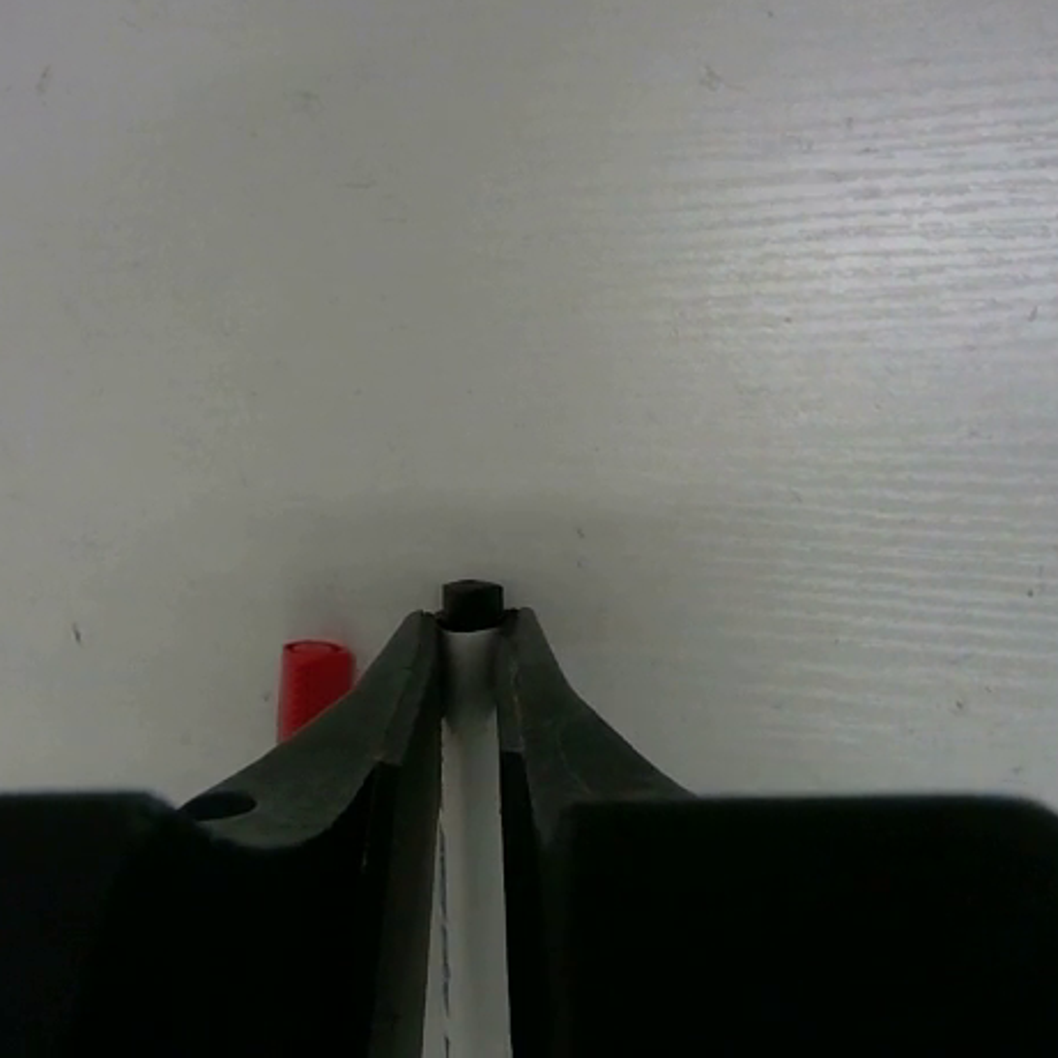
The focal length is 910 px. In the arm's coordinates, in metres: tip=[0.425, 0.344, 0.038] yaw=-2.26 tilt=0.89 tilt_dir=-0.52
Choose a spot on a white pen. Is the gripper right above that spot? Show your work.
White pen: at (468, 872)
Where the gripper would land: (476, 630)
Error right in the picture ~ -0.003 m
Error up in the picture ~ -0.043 m
Picture right, in the arm's axes = (cos(yaw), sin(yaw)) = (cos(-2.26), sin(-2.26)) = (-0.636, -0.772)
Picture up, in the arm's axes = (-sin(yaw), cos(yaw)) = (0.772, -0.636)
Move = error right * picture right + error up * picture up = -0.003 * (-0.636, -0.772) + (-0.043) * (0.772, -0.636) = (-0.031, 0.030) m
Goal = tip + move = (0.425, 0.344) + (-0.031, 0.030) = (0.394, 0.374) m
Distance to move = sqrt((-0.031)**2 + 0.030**2) = 0.043 m
Lined up (within 0.02 m)? 0.043 >= 0.02, so no
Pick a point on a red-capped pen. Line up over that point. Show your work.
Red-capped pen: at (313, 681)
Where the gripper would land: (476, 630)
Error right in the picture ~ -0.028 m
Error up in the picture ~ -0.009 m
Picture right, in the arm's axes = (cos(yaw), sin(yaw)) = (cos(-2.26), sin(-2.26)) = (-0.636, -0.772)
Picture up, in the arm's axes = (-sin(yaw), cos(yaw)) = (0.772, -0.636)
Move = error right * picture right + error up * picture up = -0.028 * (-0.636, -0.772) + (-0.009) * (0.772, -0.636) = (0.011, 0.027) m
Goal = tip + move = (0.425, 0.344) + (0.011, 0.027) = (0.436, 0.371) m
Distance to move = sqrt(0.011**2 + 0.027**2) = 0.029 m
Lined up before the move (within 0.02 m)? 0.029 >= 0.02, so no
